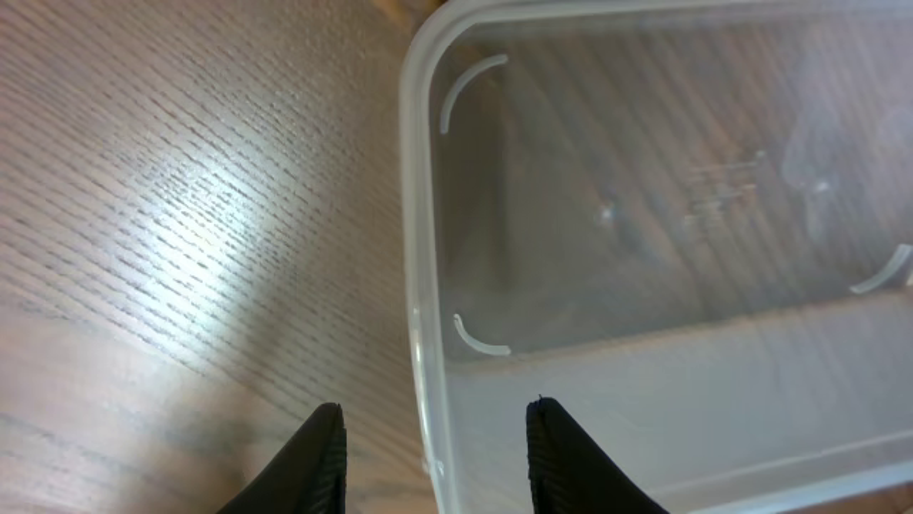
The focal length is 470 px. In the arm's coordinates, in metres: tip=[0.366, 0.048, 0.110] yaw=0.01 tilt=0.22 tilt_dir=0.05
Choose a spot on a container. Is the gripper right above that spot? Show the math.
Container: pixel (658, 144)
Where the gripper would land: (396, 215)
Error right in the image ≈ 0.121 m
Error up in the image ≈ 0.027 m
Image right, in the arm's axes = (cos(yaw), sin(yaw)) = (cos(0.01), sin(0.01)) = (1.000, 0.010)
Image up, in the arm's axes = (-sin(yaw), cos(yaw)) = (-0.010, 1.000)
Move = error right * image right + error up * image up = 0.121 * (1.000, 0.010) + 0.027 * (-0.010, 1.000) = (0.121, 0.028) m
Goal = tip + move = (0.366, 0.048) + (0.121, 0.028) = (0.487, 0.076) m
Length of the move = sqrt(0.121^2 + 0.028^2) = 0.124 m
Lined up (within 0.02 m)? 0.124 >= 0.02, so no
